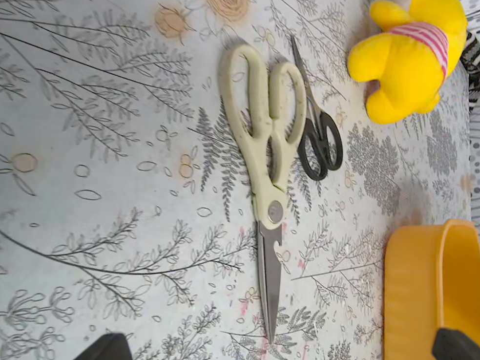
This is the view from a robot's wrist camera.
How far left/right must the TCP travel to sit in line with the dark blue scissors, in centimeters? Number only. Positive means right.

+4.1

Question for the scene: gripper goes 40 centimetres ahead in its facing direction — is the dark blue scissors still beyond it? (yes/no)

no

